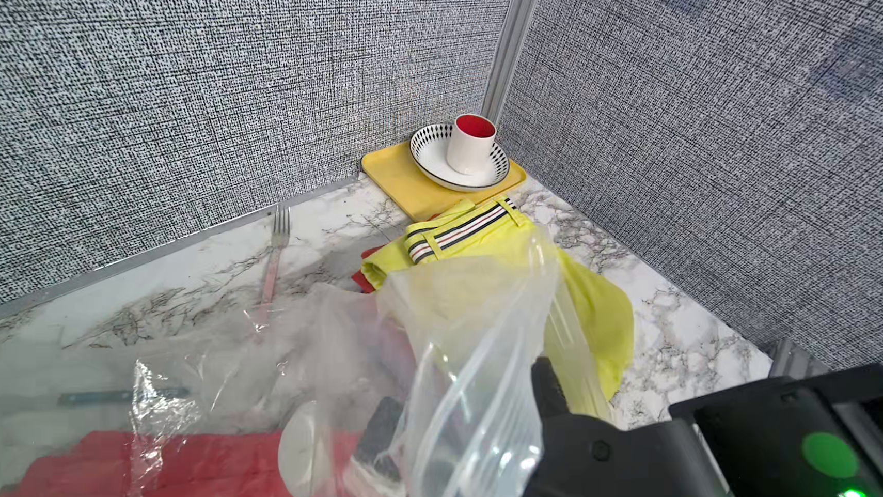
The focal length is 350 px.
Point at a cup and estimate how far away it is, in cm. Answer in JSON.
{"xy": [473, 135], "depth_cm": 68.1}
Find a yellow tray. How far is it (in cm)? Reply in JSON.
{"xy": [418, 195], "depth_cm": 63.3}
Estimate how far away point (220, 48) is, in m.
0.42
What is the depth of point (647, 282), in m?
0.62
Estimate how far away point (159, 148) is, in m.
0.44
